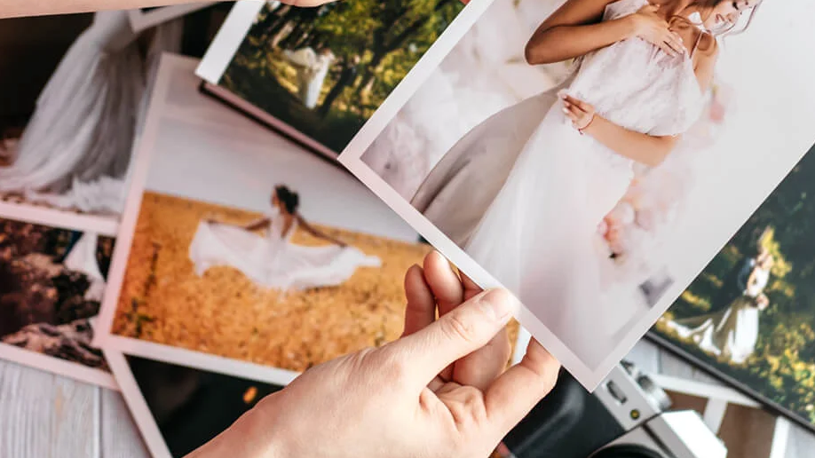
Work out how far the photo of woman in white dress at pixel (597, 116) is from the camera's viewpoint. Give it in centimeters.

That's 48.3 cm.

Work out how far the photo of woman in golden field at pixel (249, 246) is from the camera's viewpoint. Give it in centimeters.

That's 58.0 cm.

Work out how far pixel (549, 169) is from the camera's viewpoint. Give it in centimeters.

That's 48.3 cm.

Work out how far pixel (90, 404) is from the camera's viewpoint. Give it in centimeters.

That's 58.3 cm.

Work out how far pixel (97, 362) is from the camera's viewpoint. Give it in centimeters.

That's 58.2 cm.

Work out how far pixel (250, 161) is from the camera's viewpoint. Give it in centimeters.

That's 58.4 cm.

